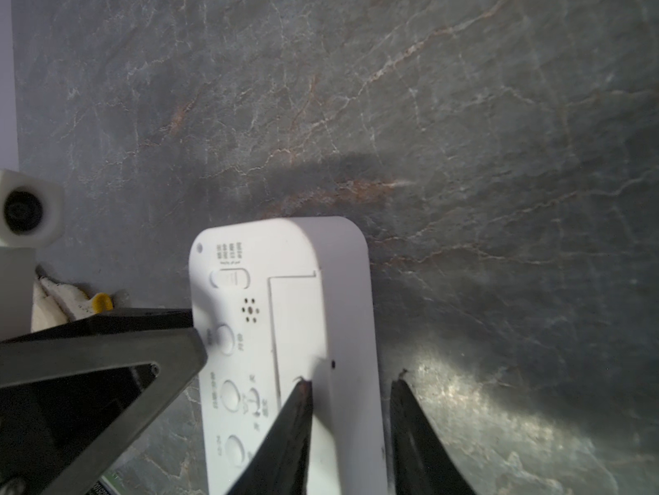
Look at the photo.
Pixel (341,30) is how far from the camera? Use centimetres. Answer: Approximately 13.5 cm.
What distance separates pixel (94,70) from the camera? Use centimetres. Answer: The camera is 28.4 cm from pixel (94,70).
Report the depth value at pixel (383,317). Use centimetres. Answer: Around 13.3 cm.
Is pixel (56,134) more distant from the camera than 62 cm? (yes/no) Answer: No
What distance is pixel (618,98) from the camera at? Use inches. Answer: Its depth is about 3.3 in.
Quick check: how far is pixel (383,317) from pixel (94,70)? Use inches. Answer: My estimate is 13.9 in.
